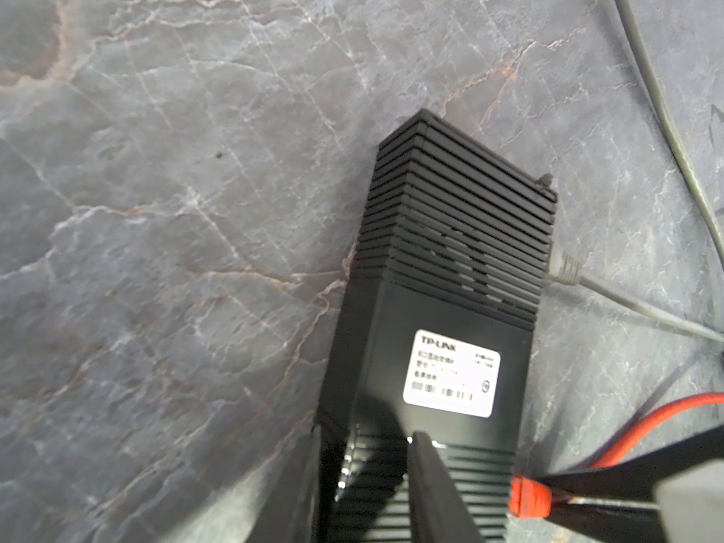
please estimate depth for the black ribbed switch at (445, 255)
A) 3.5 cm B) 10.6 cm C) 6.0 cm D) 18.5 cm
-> B
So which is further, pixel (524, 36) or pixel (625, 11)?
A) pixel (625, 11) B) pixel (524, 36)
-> A
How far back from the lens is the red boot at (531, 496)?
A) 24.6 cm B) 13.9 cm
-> B
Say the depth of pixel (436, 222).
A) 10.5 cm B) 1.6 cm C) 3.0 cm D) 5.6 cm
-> A
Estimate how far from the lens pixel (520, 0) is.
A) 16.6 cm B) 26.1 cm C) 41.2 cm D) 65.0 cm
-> A
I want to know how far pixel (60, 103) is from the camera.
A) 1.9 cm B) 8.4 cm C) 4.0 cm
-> B
